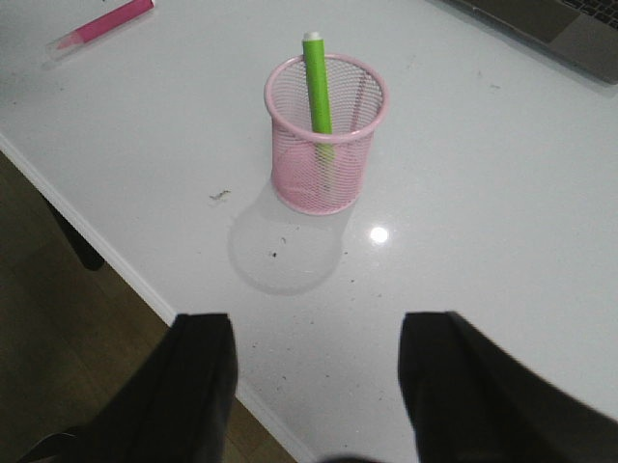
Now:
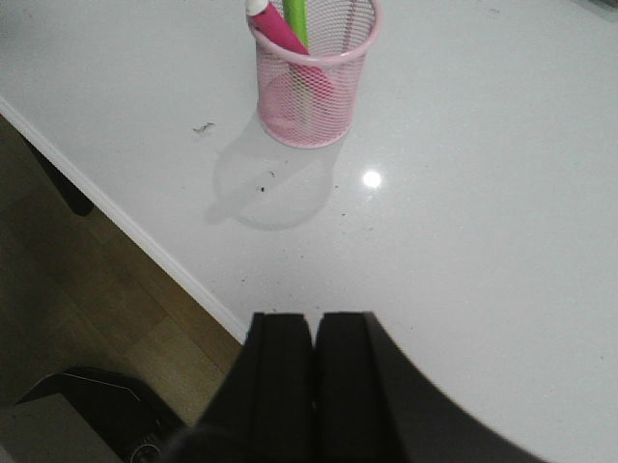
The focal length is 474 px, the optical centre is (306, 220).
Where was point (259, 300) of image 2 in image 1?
[268, 367]
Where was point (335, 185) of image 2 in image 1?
[345, 251]
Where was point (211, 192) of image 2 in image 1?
[225, 257]
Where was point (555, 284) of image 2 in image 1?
[565, 354]
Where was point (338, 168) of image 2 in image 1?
[348, 234]
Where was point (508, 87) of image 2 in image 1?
[510, 158]
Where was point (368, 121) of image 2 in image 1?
[376, 189]
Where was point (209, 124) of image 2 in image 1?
[224, 192]
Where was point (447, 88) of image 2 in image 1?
[452, 159]
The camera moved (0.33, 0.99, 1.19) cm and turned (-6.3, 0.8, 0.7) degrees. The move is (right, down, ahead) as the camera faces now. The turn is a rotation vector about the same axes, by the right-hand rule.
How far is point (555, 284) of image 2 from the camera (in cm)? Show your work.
In image 1: (565, 354)
Lens distortion: small
With the camera's turn undone = (565, 354) rotated by (6.3, -0.8, -0.7) degrees = (552, 295)
Disparity in y = 295 - 284 = 11 px
Pixels from centre = 295 - 220 = 75 px
Depth = (focal length × move down - pixels from centre × move ahead) / disparity = (474 × 0.99 - 75 × 1.19) / 11 = (469.26 - 89.25) / 11 = 380.01 / 11 = 34.5 cm
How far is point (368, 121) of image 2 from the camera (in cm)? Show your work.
In image 1: (376, 189)
Lens distortion: small
With the camera's turn undone = (376, 189) rotated by (6.3, -0.8, -0.7) degrees = (369, 135)
Disparity in y = 135 - 121 = 14 px
Pixels from centre = 135 - 220 = -85 px
Depth = (focal length × move down - pixels from centre × move ahead) / disparity = (474 × 0.99 - (-85) × 1.19) / 14 = (469.26 - (-101.15)) / 14 = 570.41 / 14 = 40.7 cm
